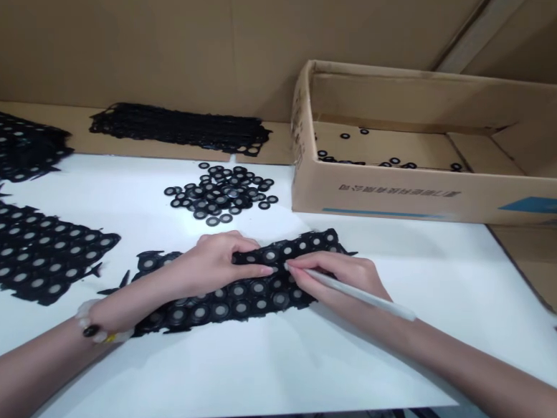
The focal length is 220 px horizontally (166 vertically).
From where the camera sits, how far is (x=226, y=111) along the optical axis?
46.4 cm

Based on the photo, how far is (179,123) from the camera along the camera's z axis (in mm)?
428

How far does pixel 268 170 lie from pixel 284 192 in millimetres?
68

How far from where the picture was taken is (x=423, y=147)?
17.68 inches

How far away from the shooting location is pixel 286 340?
0.258 m

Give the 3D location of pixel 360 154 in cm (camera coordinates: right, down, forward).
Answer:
(16.1, -14.2, 42.6)

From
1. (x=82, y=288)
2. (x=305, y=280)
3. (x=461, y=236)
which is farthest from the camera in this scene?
(x=461, y=236)

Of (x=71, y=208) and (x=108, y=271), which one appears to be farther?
(x=71, y=208)

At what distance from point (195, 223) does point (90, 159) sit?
245 mm

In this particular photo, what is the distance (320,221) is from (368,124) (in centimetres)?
31.3

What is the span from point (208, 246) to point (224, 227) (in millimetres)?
95

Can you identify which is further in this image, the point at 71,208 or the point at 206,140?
the point at 206,140

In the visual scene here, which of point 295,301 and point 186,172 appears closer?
point 295,301

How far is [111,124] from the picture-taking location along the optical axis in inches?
15.98

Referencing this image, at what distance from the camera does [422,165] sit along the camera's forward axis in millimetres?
424

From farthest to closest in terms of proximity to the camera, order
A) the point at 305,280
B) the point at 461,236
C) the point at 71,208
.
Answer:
the point at 461,236
the point at 71,208
the point at 305,280

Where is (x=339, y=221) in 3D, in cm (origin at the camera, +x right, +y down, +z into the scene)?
(9.5, 2.6, 35.2)

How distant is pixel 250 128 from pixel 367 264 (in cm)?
40.5

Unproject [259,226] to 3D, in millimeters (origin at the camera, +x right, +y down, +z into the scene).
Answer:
(-27, 32, 333)

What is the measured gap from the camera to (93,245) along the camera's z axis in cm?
29.3

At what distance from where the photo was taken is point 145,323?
251 mm

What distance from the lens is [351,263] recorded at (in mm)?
222

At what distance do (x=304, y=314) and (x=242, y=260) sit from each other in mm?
108
